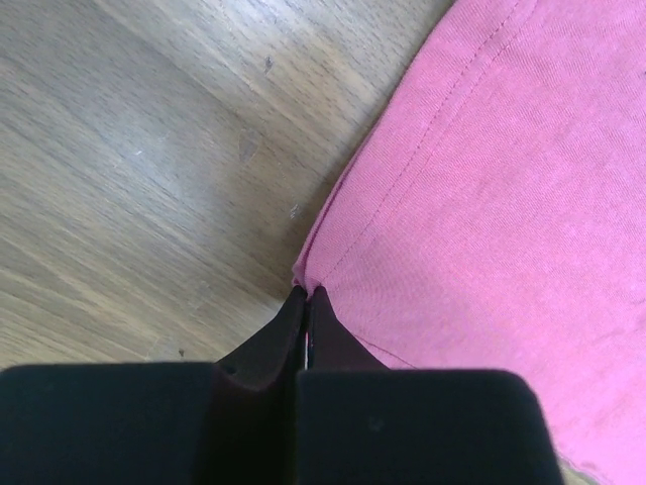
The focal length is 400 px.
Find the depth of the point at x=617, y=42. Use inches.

about 5.1 in

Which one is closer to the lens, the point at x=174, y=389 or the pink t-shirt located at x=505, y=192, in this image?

the point at x=174, y=389

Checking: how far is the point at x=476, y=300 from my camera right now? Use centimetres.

about 16.0 cm

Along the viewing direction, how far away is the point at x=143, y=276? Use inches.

about 5.7 in

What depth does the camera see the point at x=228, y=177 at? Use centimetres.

about 13.3 cm

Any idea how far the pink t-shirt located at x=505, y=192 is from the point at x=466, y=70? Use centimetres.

about 4.6 cm

